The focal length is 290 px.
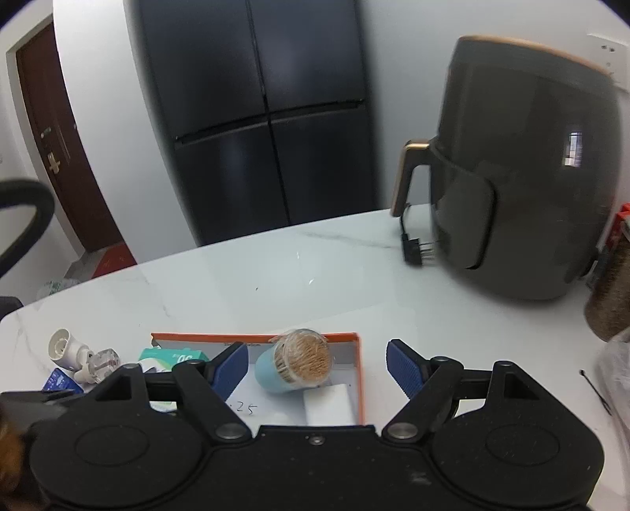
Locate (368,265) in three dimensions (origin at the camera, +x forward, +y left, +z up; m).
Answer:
(0.399, -0.070, 0.015)

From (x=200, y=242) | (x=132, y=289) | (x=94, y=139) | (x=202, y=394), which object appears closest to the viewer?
(x=202, y=394)

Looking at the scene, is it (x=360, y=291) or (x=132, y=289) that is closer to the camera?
(x=360, y=291)

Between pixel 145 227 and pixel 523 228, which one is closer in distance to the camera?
pixel 523 228

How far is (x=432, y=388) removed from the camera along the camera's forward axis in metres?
0.074

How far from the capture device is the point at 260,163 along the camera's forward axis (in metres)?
1.124

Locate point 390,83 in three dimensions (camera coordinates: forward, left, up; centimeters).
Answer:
(89.1, -26.9, 70.8)

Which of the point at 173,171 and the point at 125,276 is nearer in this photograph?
the point at 125,276

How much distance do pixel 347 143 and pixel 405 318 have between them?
1.012m

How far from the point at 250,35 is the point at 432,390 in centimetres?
119.6

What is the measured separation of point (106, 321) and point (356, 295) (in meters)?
0.393

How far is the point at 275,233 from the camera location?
0.493m

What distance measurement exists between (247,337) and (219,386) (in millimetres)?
182

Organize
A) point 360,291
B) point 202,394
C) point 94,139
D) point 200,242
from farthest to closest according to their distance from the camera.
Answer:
point 200,242, point 94,139, point 360,291, point 202,394

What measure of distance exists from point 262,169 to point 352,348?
104.3 cm

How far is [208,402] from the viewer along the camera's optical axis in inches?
2.63

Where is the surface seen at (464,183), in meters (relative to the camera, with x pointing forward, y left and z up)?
(0.267, -0.152, 0.096)

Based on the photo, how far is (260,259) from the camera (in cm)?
44.2

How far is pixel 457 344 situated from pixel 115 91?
4.219 ft

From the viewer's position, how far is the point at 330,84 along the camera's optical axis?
97.0cm

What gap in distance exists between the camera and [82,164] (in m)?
1.545

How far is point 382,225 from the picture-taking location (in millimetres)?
470

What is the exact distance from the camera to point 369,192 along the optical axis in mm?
1312
